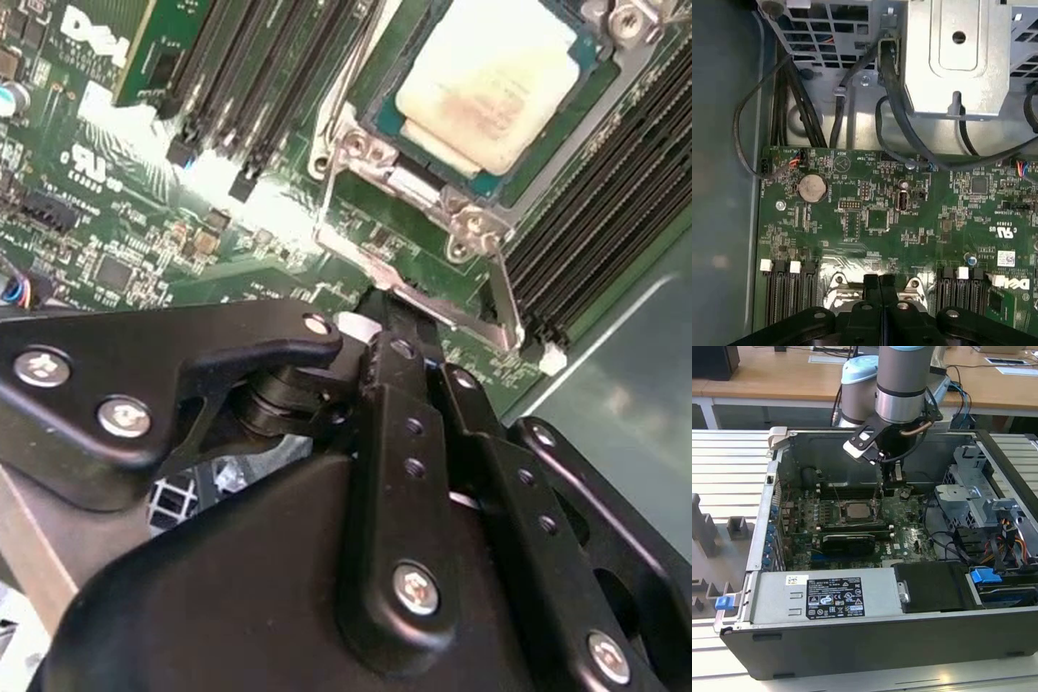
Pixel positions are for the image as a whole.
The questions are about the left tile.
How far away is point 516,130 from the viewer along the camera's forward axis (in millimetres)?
171

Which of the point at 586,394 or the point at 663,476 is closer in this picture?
the point at 663,476

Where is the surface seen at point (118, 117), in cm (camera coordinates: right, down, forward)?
(-7.1, -7.1, 17.8)

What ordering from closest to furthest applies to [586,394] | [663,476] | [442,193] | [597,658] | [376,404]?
[597,658] < [376,404] < [663,476] < [442,193] < [586,394]

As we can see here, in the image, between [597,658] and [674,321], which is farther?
[674,321]

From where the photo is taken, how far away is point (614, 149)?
7.07 inches

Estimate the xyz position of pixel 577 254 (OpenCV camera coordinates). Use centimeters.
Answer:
(8.2, -3.2, 20.0)

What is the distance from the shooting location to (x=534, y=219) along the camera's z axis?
19.4cm

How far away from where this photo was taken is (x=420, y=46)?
161 millimetres

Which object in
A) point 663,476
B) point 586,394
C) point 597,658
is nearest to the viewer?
point 597,658

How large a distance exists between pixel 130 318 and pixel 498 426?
0.073 meters

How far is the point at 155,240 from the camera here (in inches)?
7.91

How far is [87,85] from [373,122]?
88 mm

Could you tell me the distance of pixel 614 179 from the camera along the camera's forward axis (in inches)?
7.29

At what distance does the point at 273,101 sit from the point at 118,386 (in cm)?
12.7

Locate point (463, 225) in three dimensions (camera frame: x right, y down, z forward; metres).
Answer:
(0.039, -0.040, 0.190)

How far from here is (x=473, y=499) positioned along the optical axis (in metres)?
0.094

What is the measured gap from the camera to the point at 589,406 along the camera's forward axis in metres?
0.204

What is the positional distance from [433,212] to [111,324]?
0.128 metres

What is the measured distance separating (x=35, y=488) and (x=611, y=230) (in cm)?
18.7

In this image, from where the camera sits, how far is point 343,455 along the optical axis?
8.9 cm

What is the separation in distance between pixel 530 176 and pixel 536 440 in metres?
0.105

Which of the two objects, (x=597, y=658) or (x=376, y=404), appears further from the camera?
(x=376, y=404)
